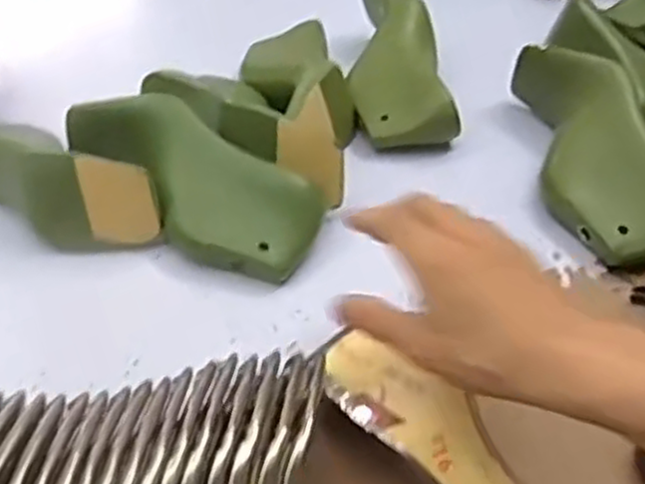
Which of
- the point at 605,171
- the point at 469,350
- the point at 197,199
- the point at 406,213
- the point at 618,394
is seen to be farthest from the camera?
the point at 605,171

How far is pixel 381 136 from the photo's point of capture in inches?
26.15

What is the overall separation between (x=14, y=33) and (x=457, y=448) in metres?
0.977

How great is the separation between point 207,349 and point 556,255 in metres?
0.271

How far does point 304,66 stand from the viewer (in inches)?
25.92

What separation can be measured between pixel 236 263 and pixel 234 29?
855mm

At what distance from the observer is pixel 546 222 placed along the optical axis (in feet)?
2.018

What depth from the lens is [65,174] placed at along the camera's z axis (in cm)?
51.8

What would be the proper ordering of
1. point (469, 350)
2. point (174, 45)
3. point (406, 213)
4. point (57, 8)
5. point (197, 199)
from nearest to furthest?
point (469, 350)
point (406, 213)
point (197, 199)
point (57, 8)
point (174, 45)

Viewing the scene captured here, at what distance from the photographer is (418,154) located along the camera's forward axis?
68.2cm

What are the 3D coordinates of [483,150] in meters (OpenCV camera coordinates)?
(0.138, -0.083, 0.683)

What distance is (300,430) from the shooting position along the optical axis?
370 mm

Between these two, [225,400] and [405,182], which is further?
[405,182]

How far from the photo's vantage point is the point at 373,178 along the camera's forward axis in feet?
2.150

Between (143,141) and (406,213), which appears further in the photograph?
(143,141)

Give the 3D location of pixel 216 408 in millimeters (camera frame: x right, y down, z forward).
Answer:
(-56, 85, 384)

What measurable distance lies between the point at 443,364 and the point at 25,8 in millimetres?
978

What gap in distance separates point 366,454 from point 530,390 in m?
0.115

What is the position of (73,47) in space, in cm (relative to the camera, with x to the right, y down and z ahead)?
(-41.6, -32.5, 116.5)

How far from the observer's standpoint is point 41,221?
541 millimetres

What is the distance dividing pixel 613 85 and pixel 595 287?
181mm

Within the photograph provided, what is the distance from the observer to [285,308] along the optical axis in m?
0.527

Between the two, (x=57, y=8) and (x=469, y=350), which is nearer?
(x=469, y=350)
